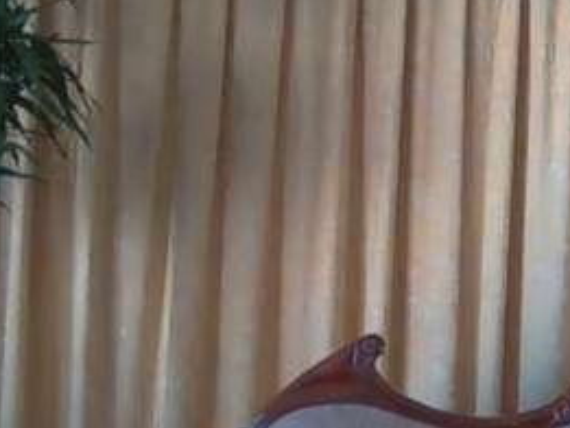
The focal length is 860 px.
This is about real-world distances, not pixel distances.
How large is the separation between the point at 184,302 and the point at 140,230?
0.811 feet

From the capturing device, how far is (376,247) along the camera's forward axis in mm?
2557

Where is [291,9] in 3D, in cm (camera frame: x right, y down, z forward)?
(2.6, -60.7, 261.4)

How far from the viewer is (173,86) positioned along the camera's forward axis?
103.57 inches

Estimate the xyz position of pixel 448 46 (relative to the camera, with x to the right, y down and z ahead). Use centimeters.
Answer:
(49.3, -50.2, 256.4)

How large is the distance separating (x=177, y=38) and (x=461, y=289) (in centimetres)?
112.3

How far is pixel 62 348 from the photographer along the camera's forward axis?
2.599 metres

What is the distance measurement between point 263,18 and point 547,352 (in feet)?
4.292

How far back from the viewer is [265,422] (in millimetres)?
1961

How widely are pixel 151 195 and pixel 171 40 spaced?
46.3 centimetres

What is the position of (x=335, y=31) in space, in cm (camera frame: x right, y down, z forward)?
(15.5, -54.3, 259.9)

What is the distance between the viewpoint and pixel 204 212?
2.606 meters

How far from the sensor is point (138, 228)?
103.07 inches

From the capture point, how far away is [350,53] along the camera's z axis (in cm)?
259.2

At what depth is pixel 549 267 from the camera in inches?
98.02

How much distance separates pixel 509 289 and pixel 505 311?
0.220 feet

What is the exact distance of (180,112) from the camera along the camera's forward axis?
262.5 cm

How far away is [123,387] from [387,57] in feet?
4.102
